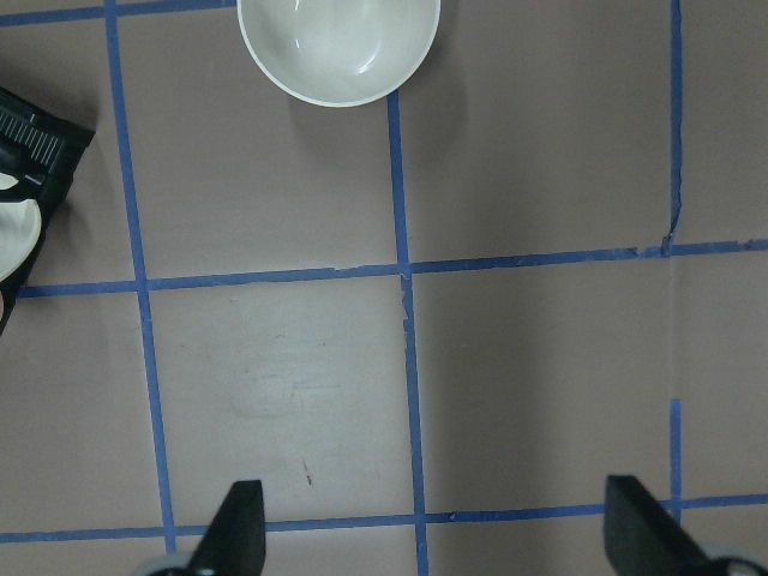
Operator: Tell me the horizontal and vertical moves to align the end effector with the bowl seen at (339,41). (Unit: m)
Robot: Left: 0.056 metres, up: 0.231 metres.
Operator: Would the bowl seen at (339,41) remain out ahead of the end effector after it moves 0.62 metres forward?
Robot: No.
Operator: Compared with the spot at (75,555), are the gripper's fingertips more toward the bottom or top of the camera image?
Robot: Top.
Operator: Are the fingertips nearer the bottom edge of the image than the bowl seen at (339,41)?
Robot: Yes.
